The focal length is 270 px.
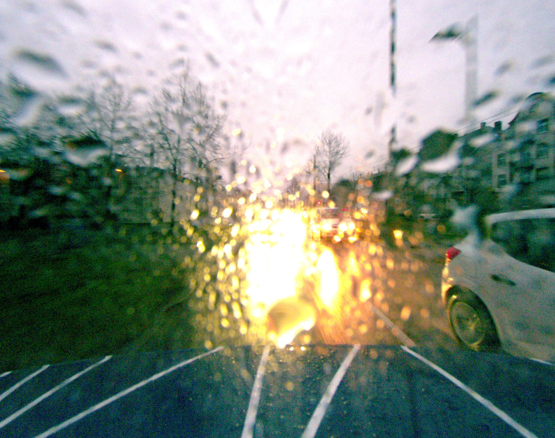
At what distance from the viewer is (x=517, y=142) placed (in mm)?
41464

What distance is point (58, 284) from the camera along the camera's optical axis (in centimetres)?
556

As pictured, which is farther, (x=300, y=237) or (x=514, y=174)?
(x=514, y=174)

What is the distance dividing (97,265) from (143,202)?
23.8 meters

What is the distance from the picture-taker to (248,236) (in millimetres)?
16822

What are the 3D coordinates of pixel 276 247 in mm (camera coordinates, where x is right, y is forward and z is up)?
(-98, 14529, -1554)

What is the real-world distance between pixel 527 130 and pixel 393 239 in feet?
146

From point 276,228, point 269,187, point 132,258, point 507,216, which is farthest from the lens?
point 507,216

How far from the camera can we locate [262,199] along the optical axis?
1440 centimetres

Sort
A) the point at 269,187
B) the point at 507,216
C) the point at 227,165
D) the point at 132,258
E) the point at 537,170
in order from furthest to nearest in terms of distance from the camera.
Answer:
the point at 537,170
the point at 507,216
the point at 227,165
the point at 269,187
the point at 132,258

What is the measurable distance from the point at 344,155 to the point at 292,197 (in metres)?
51.1

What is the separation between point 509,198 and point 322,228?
1819 inches

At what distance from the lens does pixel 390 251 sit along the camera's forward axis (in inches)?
395

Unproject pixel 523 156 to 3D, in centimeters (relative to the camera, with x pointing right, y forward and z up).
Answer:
(3660, 4071, 931)

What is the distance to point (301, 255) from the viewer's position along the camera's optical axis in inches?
375

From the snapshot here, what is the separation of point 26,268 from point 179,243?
18.2 feet

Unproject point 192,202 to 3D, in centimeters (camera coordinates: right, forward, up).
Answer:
(-1343, 4086, 257)

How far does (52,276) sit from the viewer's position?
618cm

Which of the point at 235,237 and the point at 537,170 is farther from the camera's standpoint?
the point at 537,170

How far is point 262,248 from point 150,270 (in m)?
7.67

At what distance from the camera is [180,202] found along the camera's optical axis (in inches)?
1406

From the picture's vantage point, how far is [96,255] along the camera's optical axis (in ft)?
30.3

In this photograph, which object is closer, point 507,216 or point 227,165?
point 227,165
